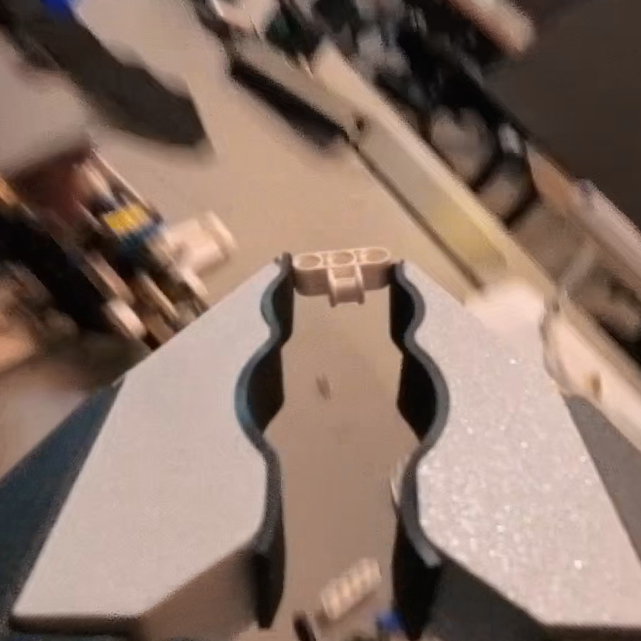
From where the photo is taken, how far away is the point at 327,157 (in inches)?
23.73

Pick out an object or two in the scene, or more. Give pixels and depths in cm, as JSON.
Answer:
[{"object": "half-built model", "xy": [84, 244], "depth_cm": 27.8}]

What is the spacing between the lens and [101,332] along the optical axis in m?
0.304

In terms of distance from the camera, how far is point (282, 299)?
121 millimetres

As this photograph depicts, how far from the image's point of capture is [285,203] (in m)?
0.494

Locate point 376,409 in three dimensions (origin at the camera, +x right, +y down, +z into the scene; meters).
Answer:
(0.036, 0.054, 0.383)

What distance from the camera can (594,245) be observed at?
0.446 meters

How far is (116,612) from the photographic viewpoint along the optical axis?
2.55 inches

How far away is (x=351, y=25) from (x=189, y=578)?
227.3 centimetres

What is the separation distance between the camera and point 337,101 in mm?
630

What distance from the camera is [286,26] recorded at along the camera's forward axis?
2.292ft

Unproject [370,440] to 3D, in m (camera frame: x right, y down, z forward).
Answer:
(0.030, 0.069, 0.360)
